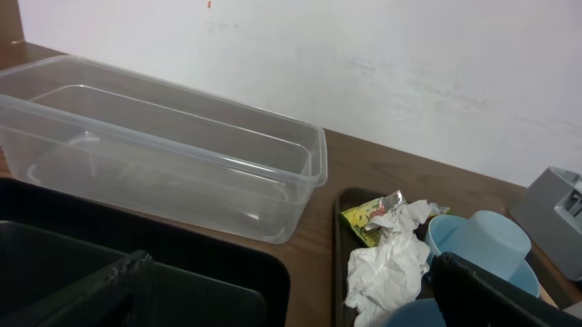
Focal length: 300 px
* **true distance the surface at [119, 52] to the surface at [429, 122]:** 62.2 centimeters
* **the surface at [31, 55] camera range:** 53.3 centimeters
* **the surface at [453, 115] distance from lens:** 58.7 centimeters
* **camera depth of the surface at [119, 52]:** 55.7 centimeters
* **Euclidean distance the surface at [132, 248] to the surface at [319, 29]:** 44.9 centimeters
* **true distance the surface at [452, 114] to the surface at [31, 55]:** 80.3 centimeters
